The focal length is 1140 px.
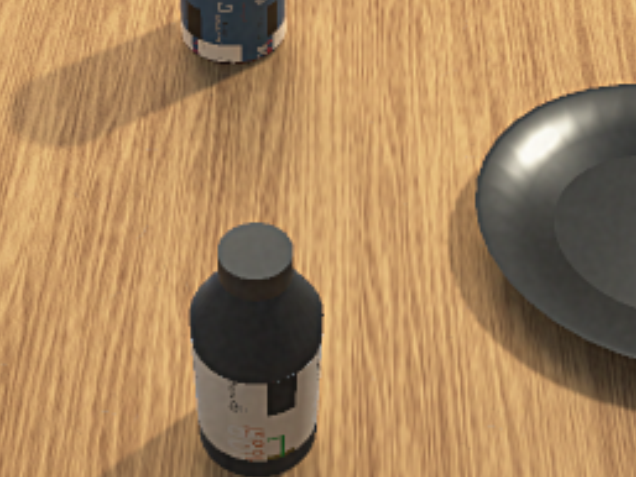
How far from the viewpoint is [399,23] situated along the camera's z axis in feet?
2.47

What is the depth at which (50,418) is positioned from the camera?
1.765 feet

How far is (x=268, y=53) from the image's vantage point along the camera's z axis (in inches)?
28.40

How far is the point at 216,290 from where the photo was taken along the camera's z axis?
45.7 centimetres
